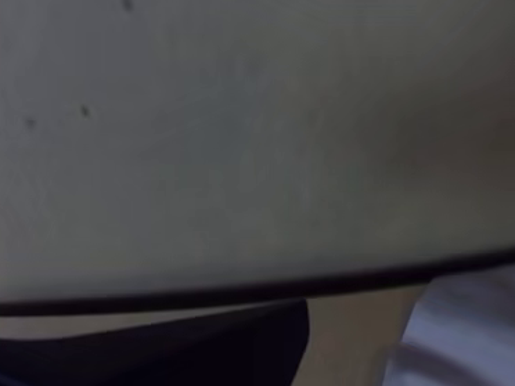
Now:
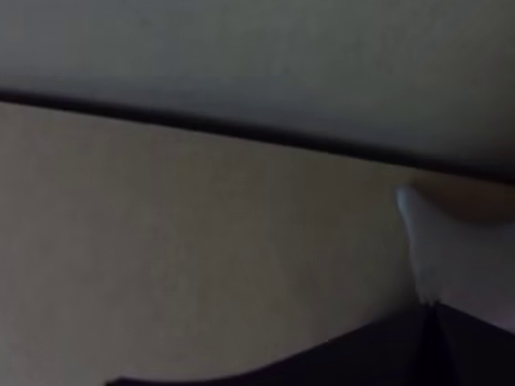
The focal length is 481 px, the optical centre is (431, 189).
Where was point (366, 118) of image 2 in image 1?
[335, 250]
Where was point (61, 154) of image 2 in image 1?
hidden
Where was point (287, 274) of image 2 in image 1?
out of view
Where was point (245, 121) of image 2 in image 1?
[230, 280]
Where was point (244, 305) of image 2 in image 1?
out of view
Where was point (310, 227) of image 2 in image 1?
[311, 373]
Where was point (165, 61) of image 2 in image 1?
[134, 252]
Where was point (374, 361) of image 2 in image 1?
on the gripper
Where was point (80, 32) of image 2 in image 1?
[53, 246]
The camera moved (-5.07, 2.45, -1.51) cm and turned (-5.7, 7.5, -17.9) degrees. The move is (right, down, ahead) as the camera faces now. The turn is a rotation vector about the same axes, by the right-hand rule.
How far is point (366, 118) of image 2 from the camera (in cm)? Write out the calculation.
In image 1: (335, 250)
Lens distortion: small
Without the rotation = (335, 250) rotated by (5.7, -7.5, 17.9) degrees = (262, 160)
Disparity in x = 262 - 366 = -104 px
Pixels from centre = 262 - 431 = -169 px
Depth = (focal length * move right - pixels from centre * move ahead) / disparity = (481 * (-5.07) - (-169) * (-1.51)) / (-104) = (-2438.67 - 255.19) / (-104) = -2693.86 / (-104) = 25.9 cm
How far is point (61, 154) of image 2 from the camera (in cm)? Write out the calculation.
In image 1: hidden, so can't triangulate
Depth ~ 20.7 cm
